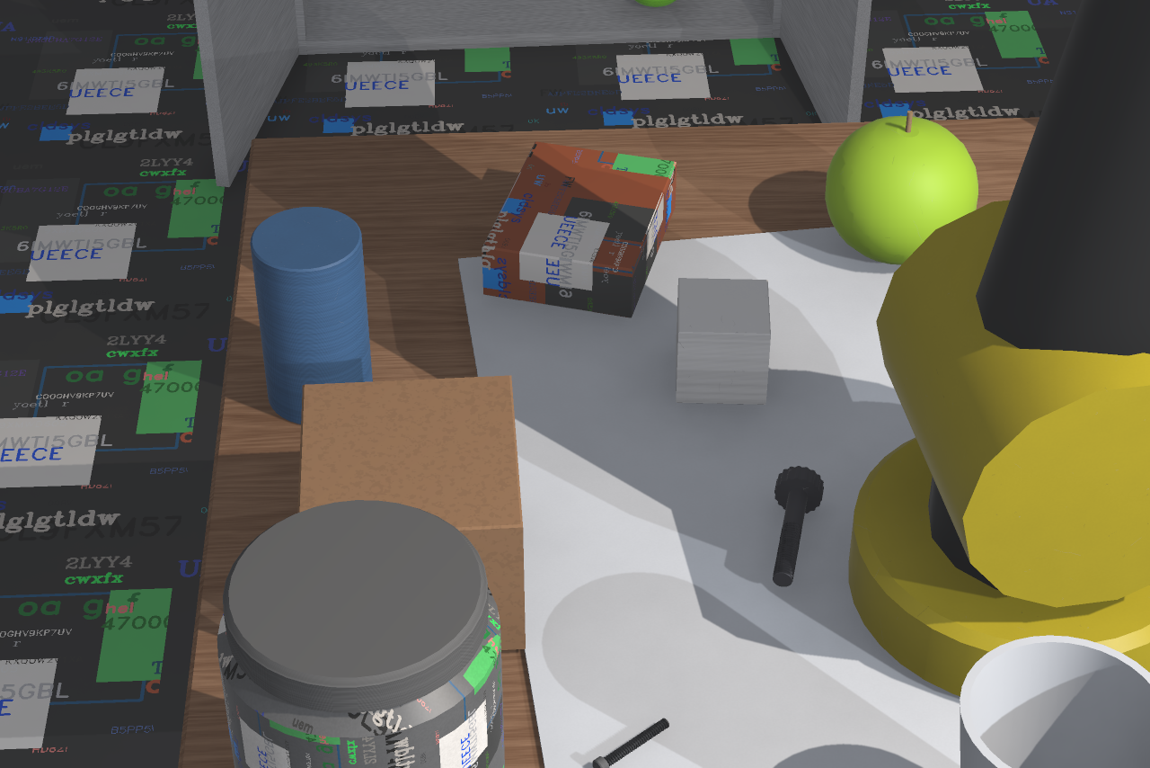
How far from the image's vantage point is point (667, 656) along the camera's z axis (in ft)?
2.72

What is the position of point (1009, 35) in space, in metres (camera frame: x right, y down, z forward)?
(0.500, -0.401, 2.540)

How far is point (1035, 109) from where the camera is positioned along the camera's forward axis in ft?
7.93

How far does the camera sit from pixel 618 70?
248.1 cm

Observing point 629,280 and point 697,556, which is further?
point 629,280

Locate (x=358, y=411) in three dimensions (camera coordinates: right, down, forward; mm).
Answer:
(-83, 10, 839)

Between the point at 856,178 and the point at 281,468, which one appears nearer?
the point at 281,468

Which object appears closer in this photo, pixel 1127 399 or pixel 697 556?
pixel 1127 399

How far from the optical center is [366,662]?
65.2cm

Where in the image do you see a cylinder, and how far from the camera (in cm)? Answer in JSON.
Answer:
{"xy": [310, 303], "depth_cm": 89.3}

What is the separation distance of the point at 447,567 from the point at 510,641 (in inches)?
5.91

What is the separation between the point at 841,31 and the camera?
2.27 meters

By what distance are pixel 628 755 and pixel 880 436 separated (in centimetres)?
20.6

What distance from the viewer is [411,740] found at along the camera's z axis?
2.174 feet

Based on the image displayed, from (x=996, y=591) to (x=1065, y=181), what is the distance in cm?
16.9

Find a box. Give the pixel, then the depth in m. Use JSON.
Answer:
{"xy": [579, 229], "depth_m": 0.994}

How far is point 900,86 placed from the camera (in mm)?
2454

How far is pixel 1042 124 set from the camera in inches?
28.58

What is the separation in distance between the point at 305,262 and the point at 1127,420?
1.103ft
